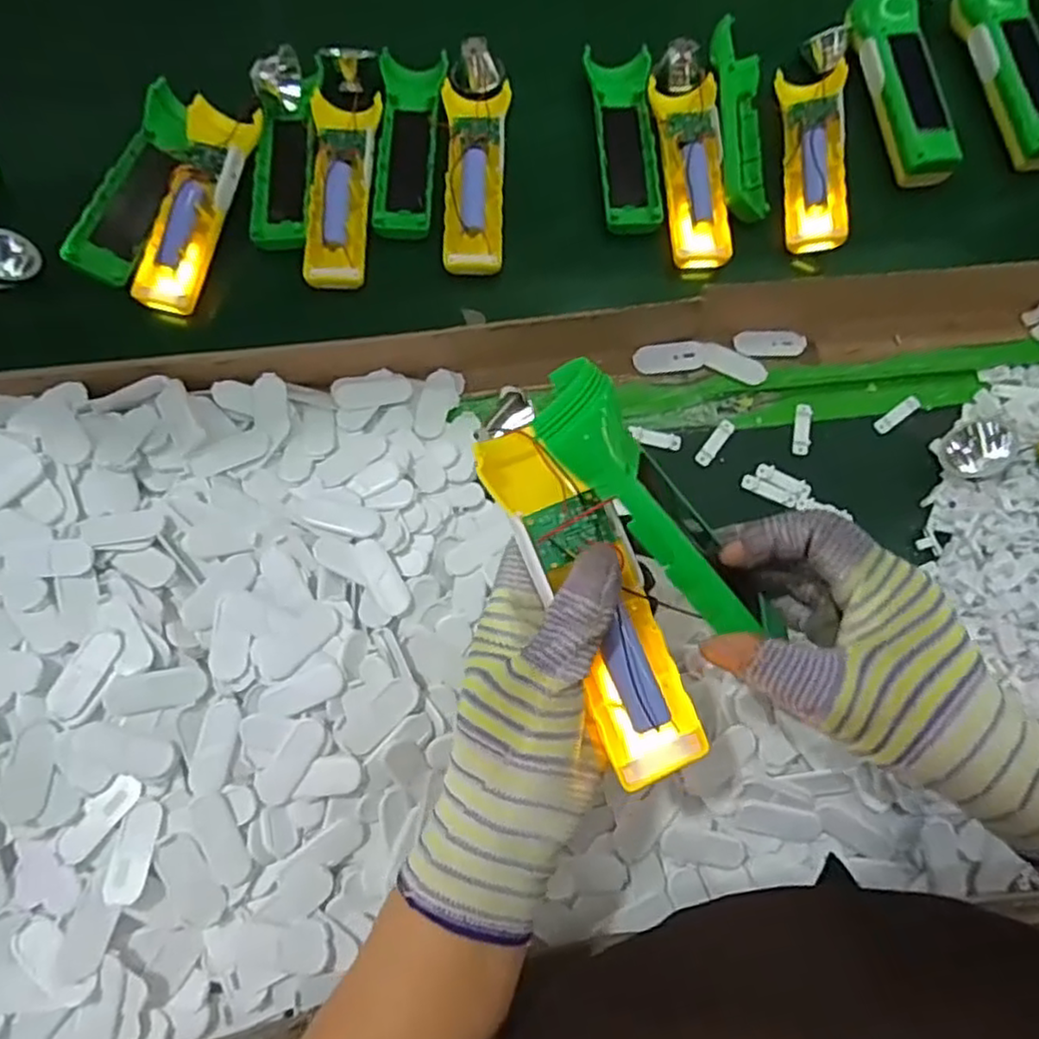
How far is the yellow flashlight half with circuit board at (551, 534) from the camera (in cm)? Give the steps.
Edge pixels: (505, 393), (672, 775)
Real span ≈ 17.7 cm
Span in pixels = sqrt((672 - 505)^2 + (775 - 393)^2) = 417 px
Focal length ≈ 690 px
Depth = focal length * real span / span in pixels = 690 * 17.7 / 417 = 29.3 cm
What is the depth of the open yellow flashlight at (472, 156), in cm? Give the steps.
Edge pixels: (477, 36), (477, 275)
Real span ≈ 18.3 cm
Span in pixels = 275 - 36 = 239 px
Depth = focal length * real span / span in pixels = 690 * 18.3 / 239 = 52.8 cm
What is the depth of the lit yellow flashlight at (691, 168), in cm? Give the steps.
Edge pixels: (677, 38), (702, 272)
Real span ≈ 18.2 cm
Span in pixels = sqrt((702 - 677)^2 + (272 - 38)^2) = 235 px
Depth = focal length * real span / span in pixels = 690 * 18.2 / 235 = 53.4 cm
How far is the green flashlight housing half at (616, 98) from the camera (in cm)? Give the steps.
Edge pixels: (618, 65), (631, 233)
Real span ≈ 13.1 cm
Span in pixels = sqrt((631 - 618)^2 + (233 - 65)^2) = 169 px
Depth = focal length * real span / span in pixels = 690 * 13.1 / 169 = 53.5 cm
